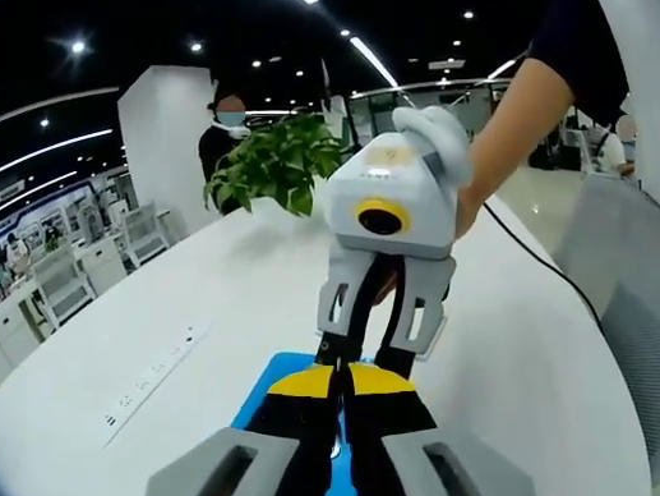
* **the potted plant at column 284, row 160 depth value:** 2ft
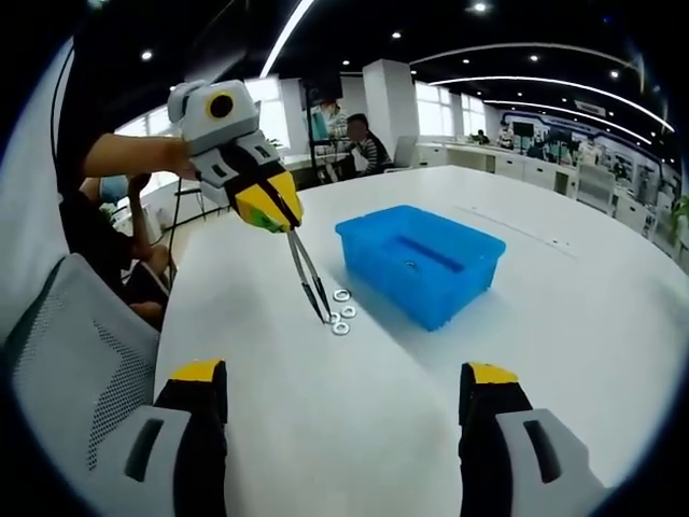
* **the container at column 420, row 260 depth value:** 1ft
